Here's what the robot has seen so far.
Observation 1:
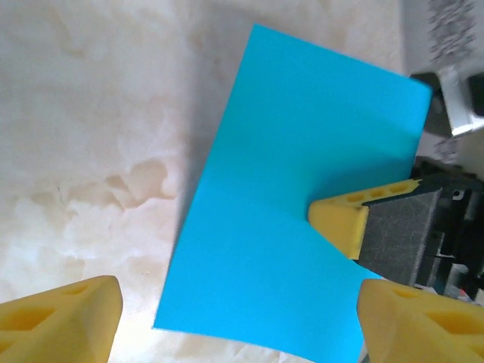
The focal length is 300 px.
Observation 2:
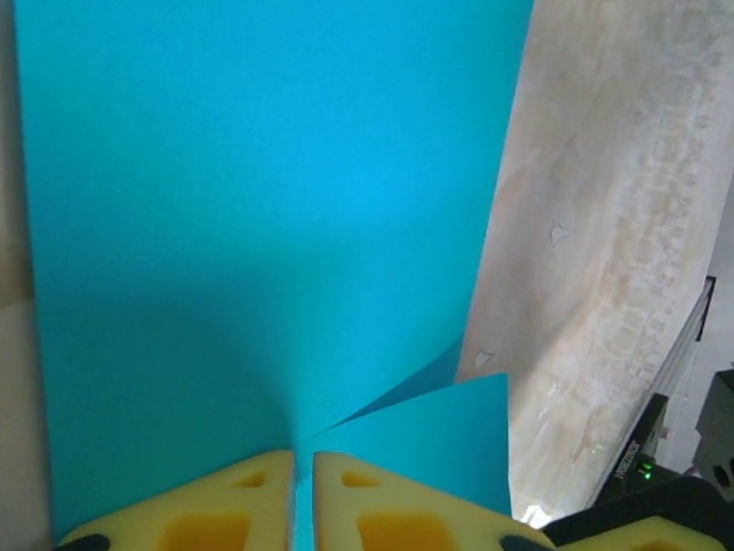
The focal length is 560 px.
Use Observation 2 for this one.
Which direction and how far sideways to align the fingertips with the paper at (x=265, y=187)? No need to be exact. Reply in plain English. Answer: About 5 mm to the left, I think.
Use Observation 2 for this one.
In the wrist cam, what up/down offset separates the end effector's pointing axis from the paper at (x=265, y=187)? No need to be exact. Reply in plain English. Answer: Move 49 mm up.
